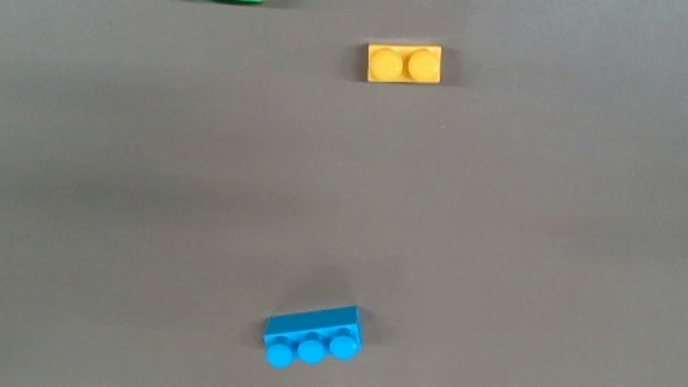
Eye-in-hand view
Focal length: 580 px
1. Looking at this picture, how long is the yellow block at (393, 63)?
6.0 centimetres.
2. From the camera's point of view, which is nearer: the yellow block at (393, 63) or the blue brick at (311, 337)?
The yellow block.
3. The blue brick at (311, 337), length end to end?
9.8 centimetres.
4. The blue brick at (311, 337) less wide than 6.7 centimetres?
Yes.
5. is the yellow block at (393, 63) thinner than 7.4 centimetres across
Yes.
